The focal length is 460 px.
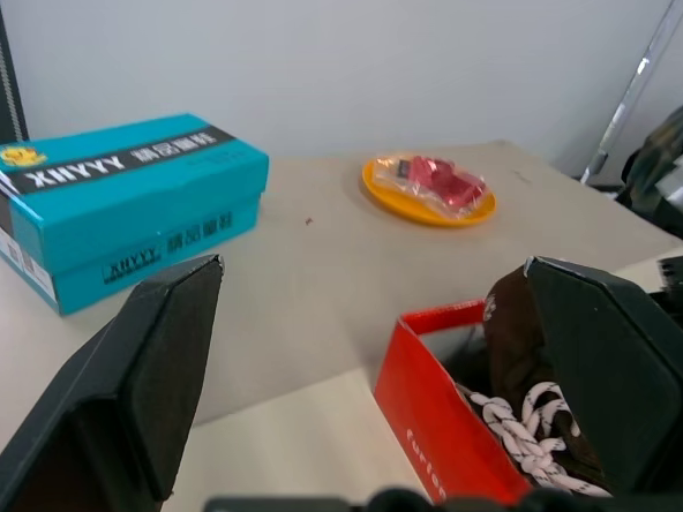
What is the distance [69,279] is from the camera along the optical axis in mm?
345

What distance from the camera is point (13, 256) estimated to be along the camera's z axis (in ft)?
1.228

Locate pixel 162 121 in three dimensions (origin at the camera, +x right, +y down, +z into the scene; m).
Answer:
(-0.189, -0.143, 0.476)

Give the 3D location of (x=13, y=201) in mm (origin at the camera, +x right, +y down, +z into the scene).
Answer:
(-235, -39, 320)

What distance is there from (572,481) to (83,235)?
356 mm

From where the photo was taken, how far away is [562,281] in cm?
8.8

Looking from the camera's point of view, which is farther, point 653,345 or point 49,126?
point 49,126

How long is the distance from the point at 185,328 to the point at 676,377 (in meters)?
0.075

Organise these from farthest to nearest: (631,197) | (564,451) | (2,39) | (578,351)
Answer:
(631,197) > (2,39) > (564,451) > (578,351)

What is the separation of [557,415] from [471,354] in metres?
0.096

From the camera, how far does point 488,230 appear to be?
1.942 ft

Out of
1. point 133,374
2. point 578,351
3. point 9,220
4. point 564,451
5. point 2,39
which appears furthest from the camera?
point 2,39

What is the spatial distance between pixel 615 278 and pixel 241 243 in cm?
43.2

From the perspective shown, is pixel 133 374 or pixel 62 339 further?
pixel 62 339

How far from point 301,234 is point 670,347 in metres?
0.461

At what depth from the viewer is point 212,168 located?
0.412 metres

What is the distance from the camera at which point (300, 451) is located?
303 millimetres

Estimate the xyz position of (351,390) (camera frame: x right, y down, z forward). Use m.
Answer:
(0.008, 0.103, 0.351)

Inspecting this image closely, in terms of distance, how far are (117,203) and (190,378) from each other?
306 millimetres

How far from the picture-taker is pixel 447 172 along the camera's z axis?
61.4cm

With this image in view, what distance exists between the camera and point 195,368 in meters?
0.085

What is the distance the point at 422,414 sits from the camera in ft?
0.981

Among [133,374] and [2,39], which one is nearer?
[133,374]
